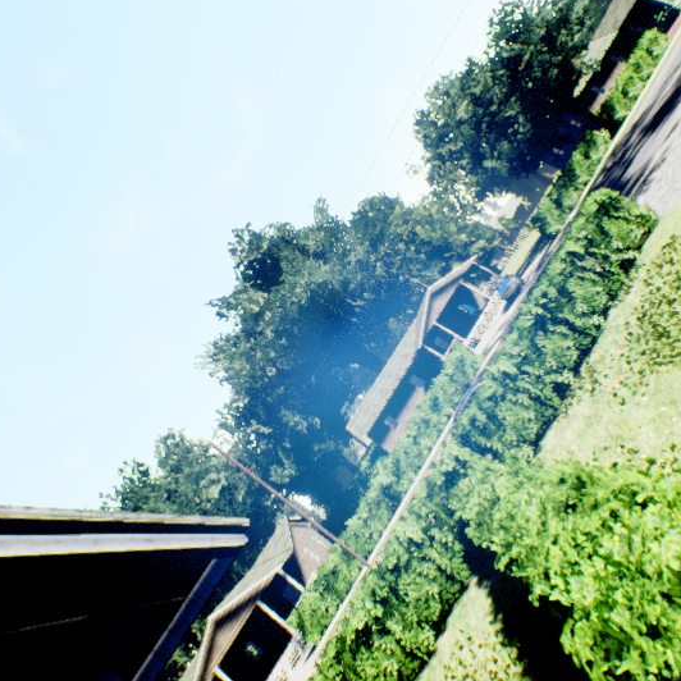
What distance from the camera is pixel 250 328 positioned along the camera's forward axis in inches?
2679

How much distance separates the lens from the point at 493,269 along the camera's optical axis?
217ft

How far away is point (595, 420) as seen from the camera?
9.28 meters

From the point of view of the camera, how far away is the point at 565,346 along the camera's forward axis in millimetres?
11777

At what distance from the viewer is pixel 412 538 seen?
1096cm

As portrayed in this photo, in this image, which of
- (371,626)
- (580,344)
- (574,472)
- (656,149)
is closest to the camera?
(574,472)

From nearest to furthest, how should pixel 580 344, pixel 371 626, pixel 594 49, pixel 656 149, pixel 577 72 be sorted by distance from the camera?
1. pixel 371 626
2. pixel 580 344
3. pixel 656 149
4. pixel 577 72
5. pixel 594 49

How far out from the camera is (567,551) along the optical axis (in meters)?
3.60

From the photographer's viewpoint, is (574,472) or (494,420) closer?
(574,472)

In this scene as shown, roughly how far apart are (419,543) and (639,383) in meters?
6.96

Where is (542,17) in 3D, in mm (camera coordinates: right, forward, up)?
(15859, 30772, 25436)

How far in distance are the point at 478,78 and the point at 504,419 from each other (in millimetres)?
32125

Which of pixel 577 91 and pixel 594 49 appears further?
pixel 594 49

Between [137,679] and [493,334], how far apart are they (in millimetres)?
32365

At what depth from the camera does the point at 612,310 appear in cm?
1174

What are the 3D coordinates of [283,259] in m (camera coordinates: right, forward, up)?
(-9.39, 66.72, 13.57)

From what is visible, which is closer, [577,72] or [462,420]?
[462,420]

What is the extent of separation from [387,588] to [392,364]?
37.3 meters

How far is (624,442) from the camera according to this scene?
7.78 meters

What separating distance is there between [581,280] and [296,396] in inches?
1815

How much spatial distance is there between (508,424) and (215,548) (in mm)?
9919

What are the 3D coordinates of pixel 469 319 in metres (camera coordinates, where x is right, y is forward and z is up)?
(14.06, 44.91, 2.43)

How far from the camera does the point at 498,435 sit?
11273mm
